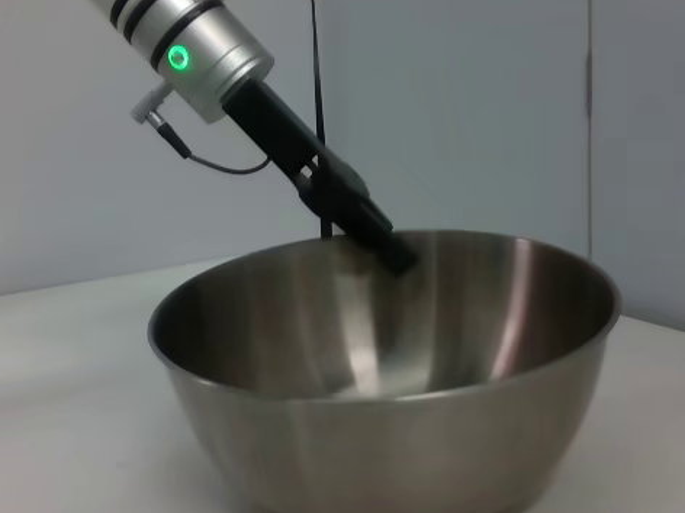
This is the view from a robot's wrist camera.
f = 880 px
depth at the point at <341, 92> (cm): 101.6
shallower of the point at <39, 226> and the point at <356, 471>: point at <356, 471>
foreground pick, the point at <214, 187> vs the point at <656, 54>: point at <656, 54>
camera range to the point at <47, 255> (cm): 90.1
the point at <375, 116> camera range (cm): 96.3
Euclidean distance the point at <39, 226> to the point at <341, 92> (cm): 37.0
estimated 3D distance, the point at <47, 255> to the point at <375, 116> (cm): 37.9
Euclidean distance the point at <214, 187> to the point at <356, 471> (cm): 68.0
